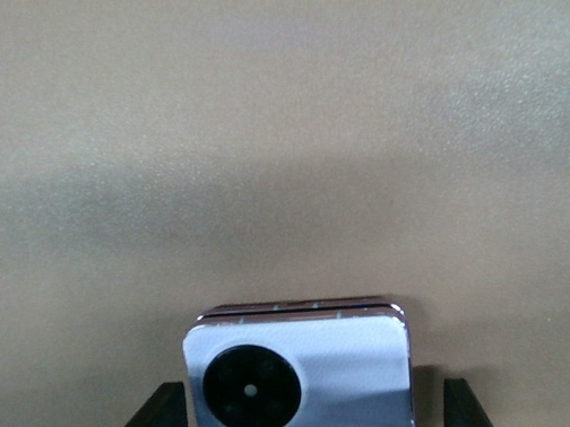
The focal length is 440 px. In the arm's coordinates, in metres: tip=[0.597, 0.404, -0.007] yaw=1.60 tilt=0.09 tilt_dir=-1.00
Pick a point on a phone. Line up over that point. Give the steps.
Phone: pixel (302, 384)
Going straight down, the gripper lands at: (315, 387)
Offset right in the image ≈ 0.000 m
Offset up in the image ≈ 0.017 m
Image right, in the arm's axes = (cos(yaw), sin(yaw)) = (cos(1.60), sin(1.60)) = (-0.029, 1.000)
Image up, in the arm's axes = (-sin(yaw), cos(yaw)) = (-1.000, -0.029)
Move = offset right × image right + offset up × image up = 0.000 × (-0.029, 1.000) + 0.017 × (-1.000, -0.029) = (-0.017, 0.000) m
Target = tip + move = (0.597, 0.404) + (-0.017, 0.000) = (0.580, 0.404) m
Length of the move = √((-0.017)² + 0.000²) = 0.017 m
Lined up to begin with (within 0.02 m)? 0.017 < 0.02, so yes
